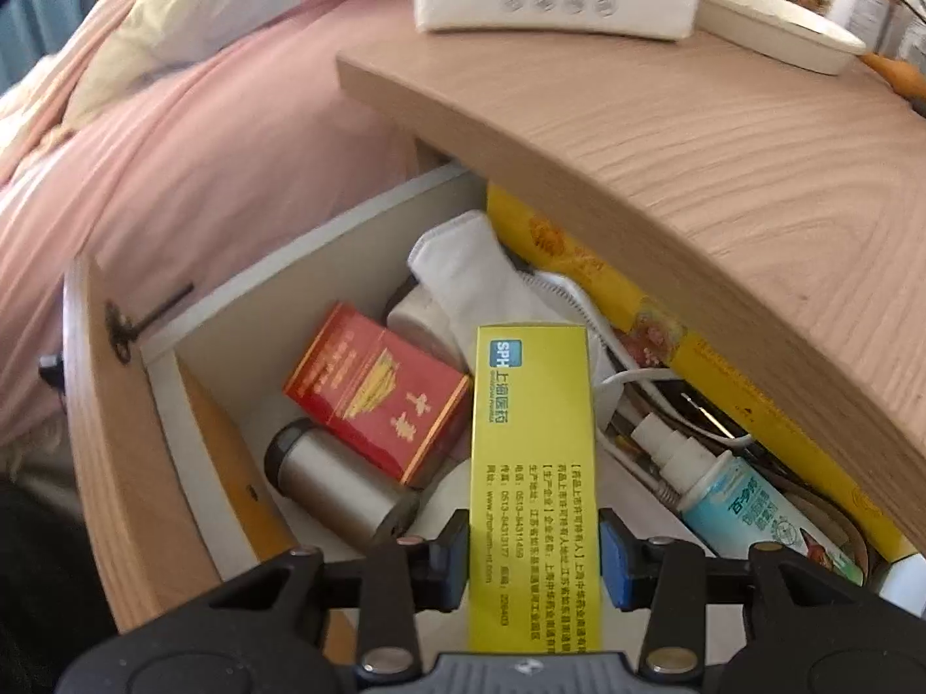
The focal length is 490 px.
In the photo, the red box seen at column 379, row 393 appears, relative to the yellow box seen at column 535, row 597, more to the left.
The answer for where the yellow box seen at column 535, row 597 is vertically in the image relative to the red box seen at column 379, row 393 is down.
the depth move for the yellow box seen at column 535, row 597 to reach the red box seen at column 379, row 393, relative to the camera, is farther
